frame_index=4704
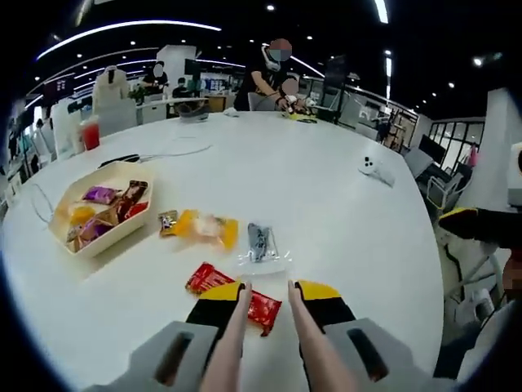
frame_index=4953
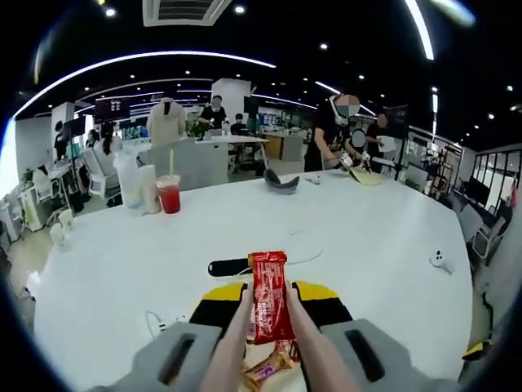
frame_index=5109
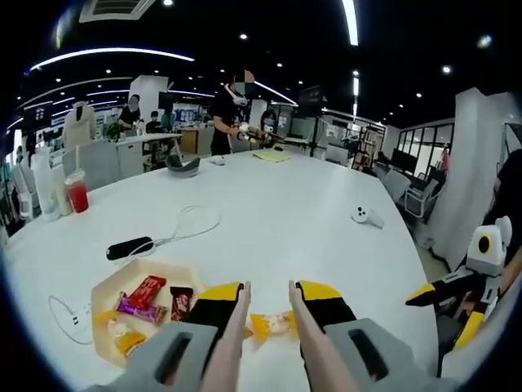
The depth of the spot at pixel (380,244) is 42.6 centimetres.
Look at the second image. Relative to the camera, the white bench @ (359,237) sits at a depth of 51.5 centimetres.
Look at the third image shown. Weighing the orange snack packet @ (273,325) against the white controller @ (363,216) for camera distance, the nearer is the orange snack packet.
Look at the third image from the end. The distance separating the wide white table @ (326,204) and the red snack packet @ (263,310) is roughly 21.2 centimetres.
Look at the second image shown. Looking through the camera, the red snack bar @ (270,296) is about 11.5 centimetres away.
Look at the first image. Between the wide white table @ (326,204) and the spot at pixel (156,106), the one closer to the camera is the wide white table @ (326,204).
